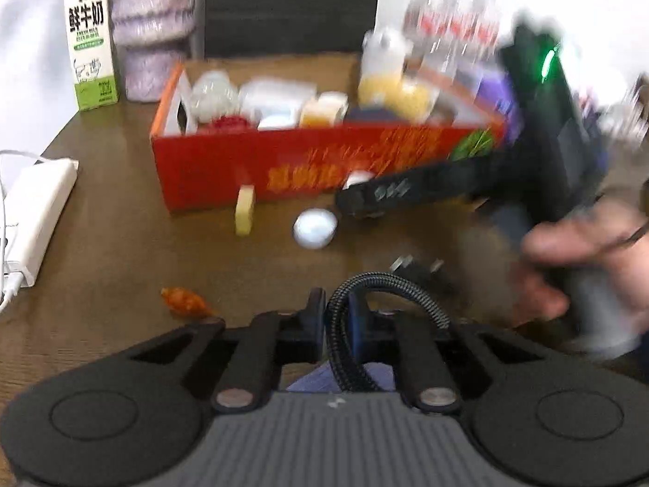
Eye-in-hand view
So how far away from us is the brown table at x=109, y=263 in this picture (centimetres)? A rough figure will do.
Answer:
21
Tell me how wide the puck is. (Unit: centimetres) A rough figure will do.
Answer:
3
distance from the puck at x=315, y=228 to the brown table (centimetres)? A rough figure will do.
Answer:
16
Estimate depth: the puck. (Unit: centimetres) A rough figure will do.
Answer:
25
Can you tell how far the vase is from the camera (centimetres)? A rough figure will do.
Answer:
37
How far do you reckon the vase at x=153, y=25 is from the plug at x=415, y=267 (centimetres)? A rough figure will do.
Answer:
44
